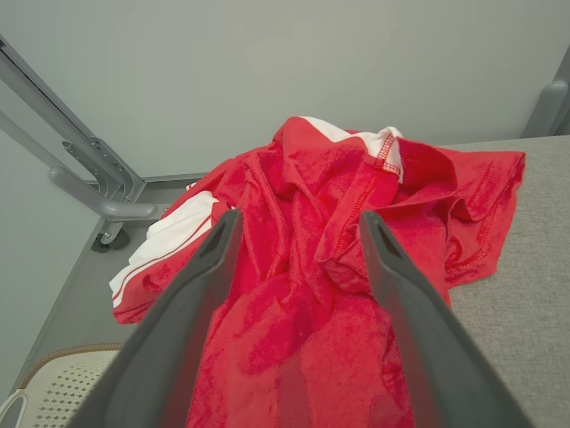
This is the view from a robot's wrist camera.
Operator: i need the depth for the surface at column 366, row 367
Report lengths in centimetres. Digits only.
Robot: 13.6
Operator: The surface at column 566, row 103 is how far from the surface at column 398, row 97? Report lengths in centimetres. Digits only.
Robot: 28.5
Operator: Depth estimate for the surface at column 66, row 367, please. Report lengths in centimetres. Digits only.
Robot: 50.6
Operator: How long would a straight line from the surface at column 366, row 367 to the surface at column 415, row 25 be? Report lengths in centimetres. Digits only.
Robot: 47.2
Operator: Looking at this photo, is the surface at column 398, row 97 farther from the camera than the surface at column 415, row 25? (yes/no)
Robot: Yes
